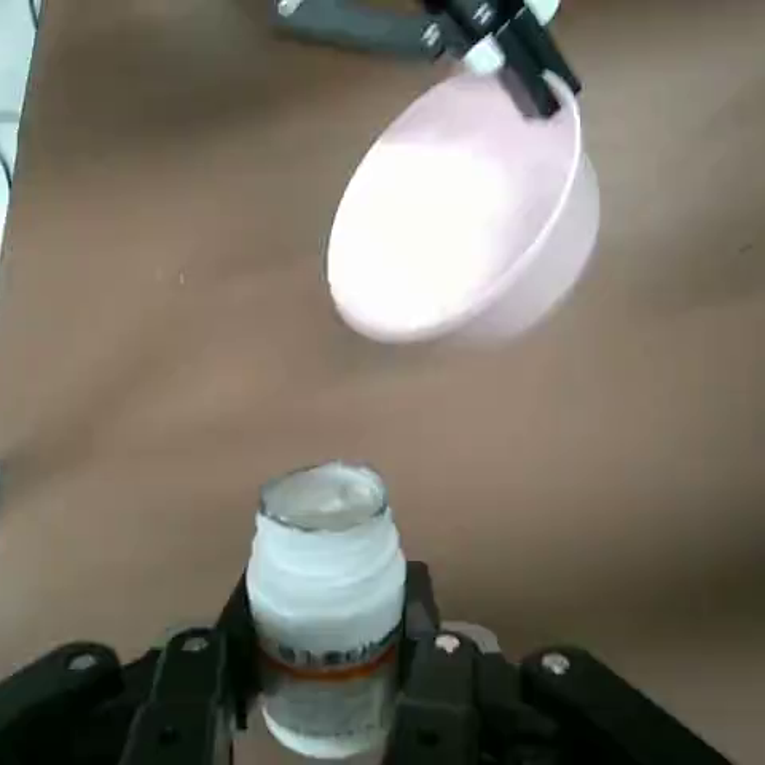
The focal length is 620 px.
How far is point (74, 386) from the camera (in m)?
0.516
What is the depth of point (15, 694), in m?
0.095
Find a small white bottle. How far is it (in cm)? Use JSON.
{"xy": [325, 574], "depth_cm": 11.7}
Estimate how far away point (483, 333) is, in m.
0.287
